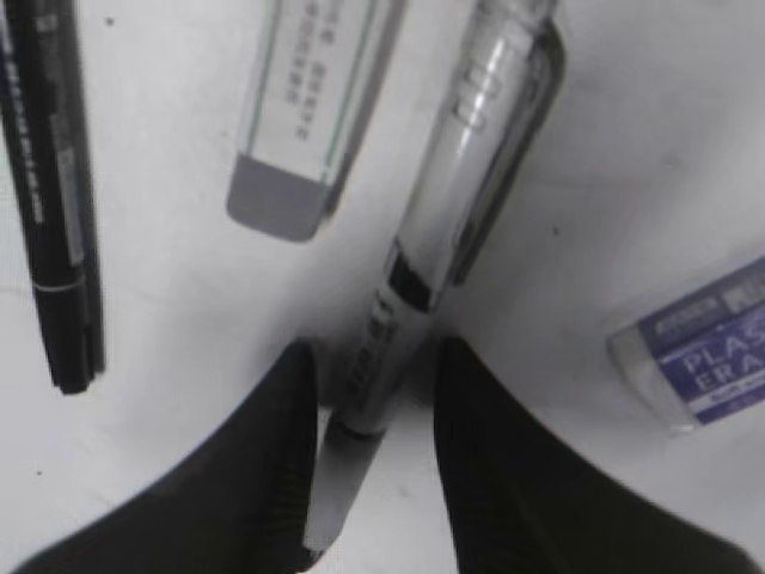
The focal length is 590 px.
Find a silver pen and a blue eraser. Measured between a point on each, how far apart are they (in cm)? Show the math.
Silver pen: at (466, 190), depth ≈ 9.0 cm
Blue eraser: at (705, 348), depth ≈ 10.1 cm
Difference in the image plane ≈ 4.9 cm
Depth difference = 10.1 − 9.0 = 1.1 cm
Total distance = √(difference in the image plane² + depth difference²) = √(4.9² + 1.1²) = 5.0 cm
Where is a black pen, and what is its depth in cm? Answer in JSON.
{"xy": [54, 202], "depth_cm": 10.1}
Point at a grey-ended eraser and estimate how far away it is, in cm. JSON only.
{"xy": [306, 107], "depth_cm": 8.4}
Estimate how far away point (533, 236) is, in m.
0.103
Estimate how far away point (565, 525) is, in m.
0.063
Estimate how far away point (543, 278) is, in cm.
10.7
